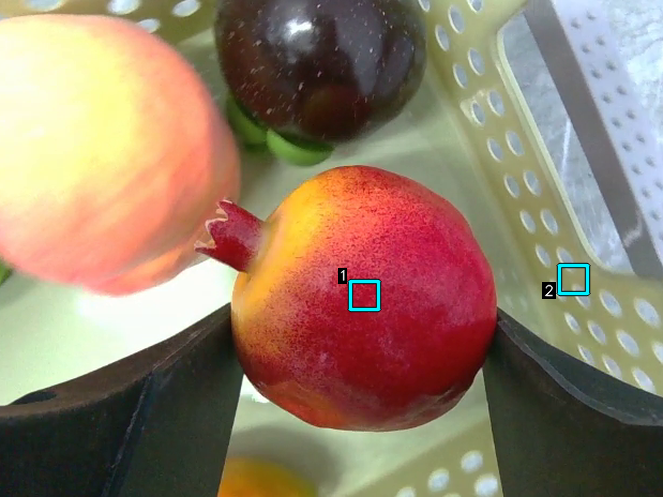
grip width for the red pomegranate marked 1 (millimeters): 64
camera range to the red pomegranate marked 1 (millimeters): 98
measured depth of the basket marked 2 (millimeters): 163
